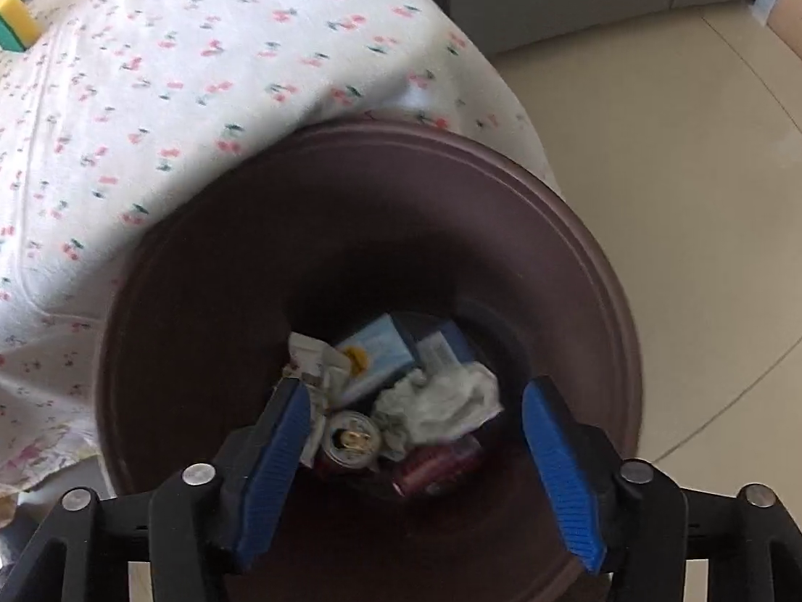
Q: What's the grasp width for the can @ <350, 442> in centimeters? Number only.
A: 4.7
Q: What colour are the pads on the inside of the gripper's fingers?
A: Blue
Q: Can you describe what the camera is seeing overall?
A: The camera looks down into a large round dark bin with some rubbish at the bottom, including drink cans, crumpled paper and a small blue and white carton. A white cloth with a cherry-like print lies beside it, and the floor has pale tiles. The two fingers of a gripper reach in from the bottom of the view.
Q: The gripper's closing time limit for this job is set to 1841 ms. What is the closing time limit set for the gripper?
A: The gripper's closing time limit is set to 1841 ms.
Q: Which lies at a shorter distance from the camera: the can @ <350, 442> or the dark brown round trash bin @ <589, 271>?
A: dark brown round trash bin
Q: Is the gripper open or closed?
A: Open
